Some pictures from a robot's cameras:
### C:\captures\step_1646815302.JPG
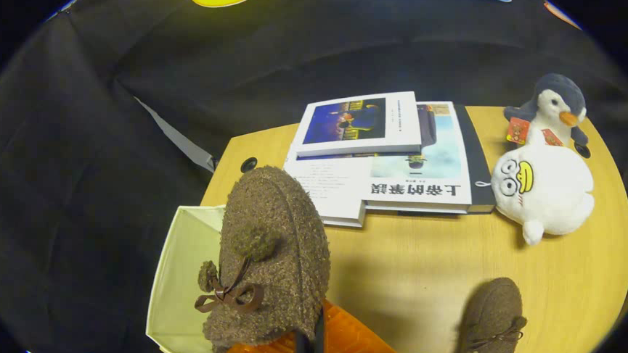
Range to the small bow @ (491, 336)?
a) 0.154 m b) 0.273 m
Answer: a
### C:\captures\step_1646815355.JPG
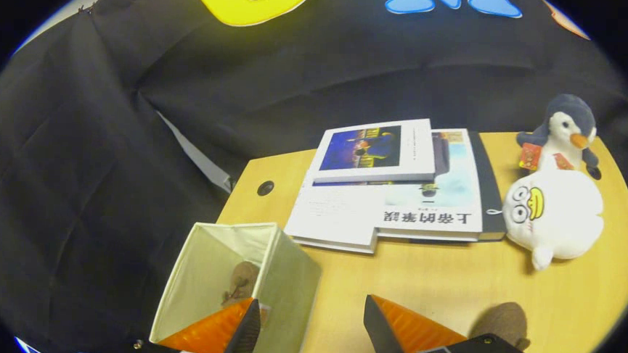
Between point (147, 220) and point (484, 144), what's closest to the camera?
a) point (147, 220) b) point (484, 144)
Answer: b
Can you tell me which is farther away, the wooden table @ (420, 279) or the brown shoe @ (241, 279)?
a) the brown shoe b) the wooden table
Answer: a
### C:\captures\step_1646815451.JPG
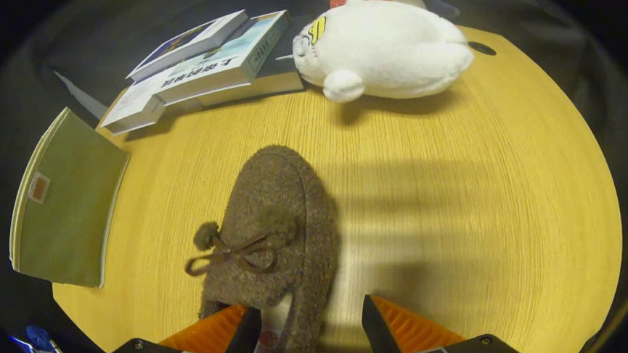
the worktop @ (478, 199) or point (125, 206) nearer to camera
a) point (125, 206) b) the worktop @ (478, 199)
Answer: b
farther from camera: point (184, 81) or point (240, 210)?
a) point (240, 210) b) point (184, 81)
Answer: b
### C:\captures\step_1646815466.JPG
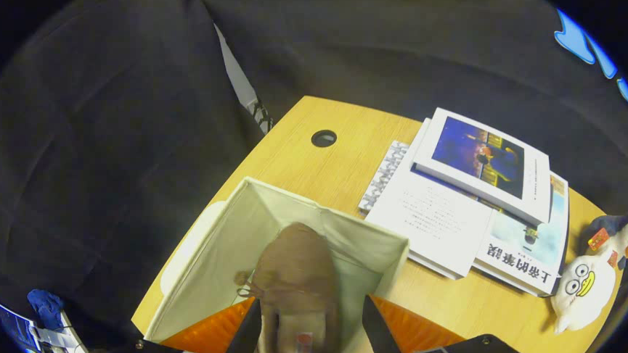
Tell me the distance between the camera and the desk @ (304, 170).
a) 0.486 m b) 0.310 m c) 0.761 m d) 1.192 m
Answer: a
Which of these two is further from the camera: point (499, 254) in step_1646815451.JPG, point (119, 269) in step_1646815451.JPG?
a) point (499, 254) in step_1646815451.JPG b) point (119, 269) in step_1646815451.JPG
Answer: b
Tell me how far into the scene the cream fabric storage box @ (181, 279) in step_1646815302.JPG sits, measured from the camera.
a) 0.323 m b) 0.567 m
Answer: a
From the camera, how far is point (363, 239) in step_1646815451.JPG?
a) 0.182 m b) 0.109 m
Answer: a
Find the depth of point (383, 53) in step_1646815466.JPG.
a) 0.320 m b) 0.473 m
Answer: b
